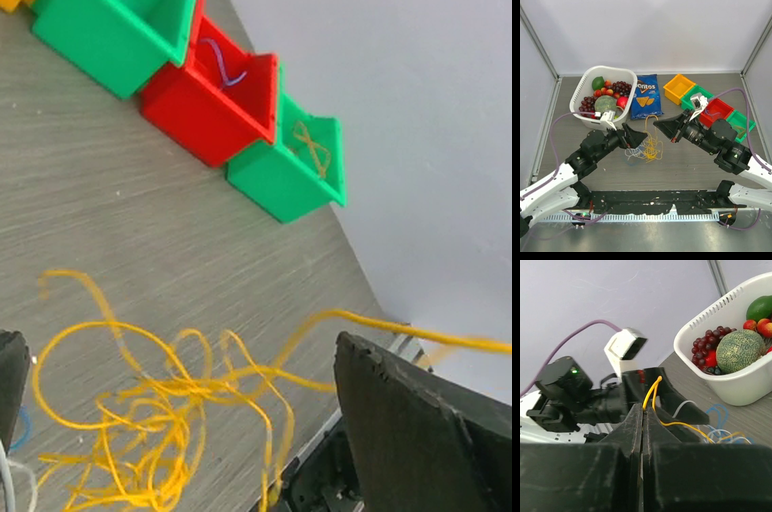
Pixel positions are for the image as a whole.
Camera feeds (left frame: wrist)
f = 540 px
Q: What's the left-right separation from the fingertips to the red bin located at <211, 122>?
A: Right 0.025 metres
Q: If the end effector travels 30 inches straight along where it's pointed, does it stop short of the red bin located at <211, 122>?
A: No
